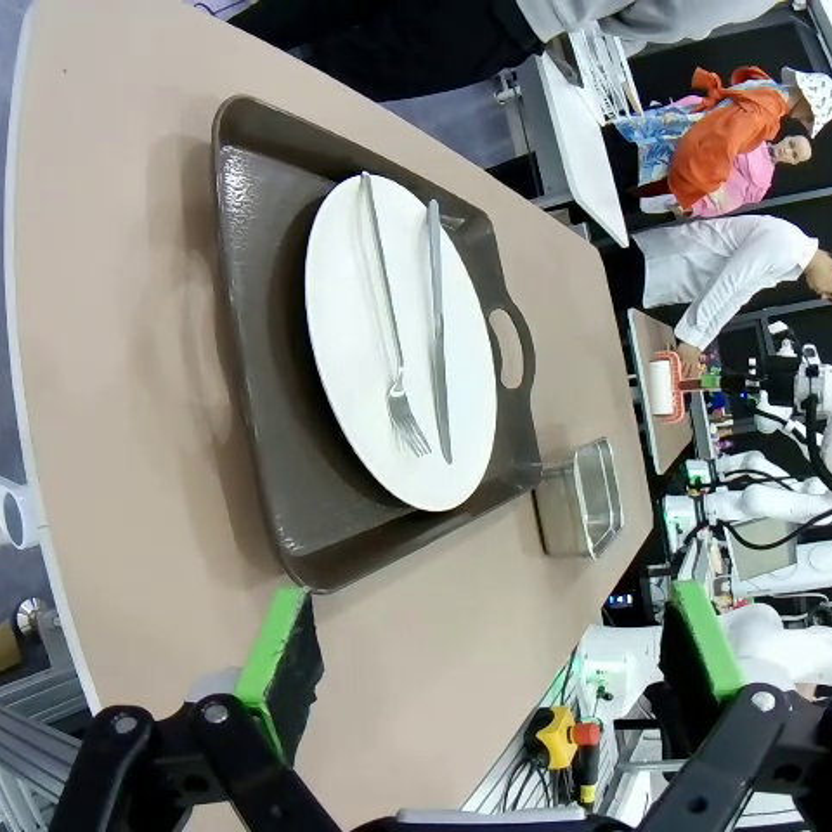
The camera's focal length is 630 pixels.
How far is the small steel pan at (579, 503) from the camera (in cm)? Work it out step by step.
True size ≈ 11.5 cm
Edges: (570, 452), (586, 557)
Size in the image = √((586 - 570)² + (557 - 452)²) = 106 px
Distance = focal length × true size / size in the image = 630 × 11.5 / 106 = 68.3 cm
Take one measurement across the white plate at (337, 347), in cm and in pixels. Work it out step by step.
True size ≈ 25.1 cm
Edges: (347, 181), (455, 506)
Size in the image = √((455 - 347)² + (506 - 181)²) = 342 px
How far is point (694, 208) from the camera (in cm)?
227.1
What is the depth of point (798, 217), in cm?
378.8
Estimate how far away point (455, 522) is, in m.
0.475
